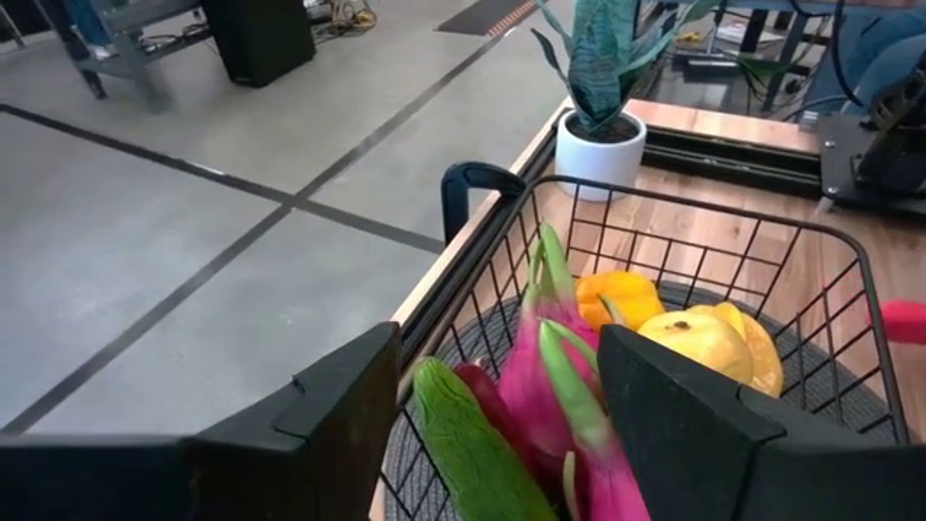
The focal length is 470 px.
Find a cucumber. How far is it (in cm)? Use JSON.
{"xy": [497, 492], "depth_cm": 23.0}
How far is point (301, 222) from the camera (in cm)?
188.7
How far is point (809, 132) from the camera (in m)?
0.598
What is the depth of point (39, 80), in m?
3.152
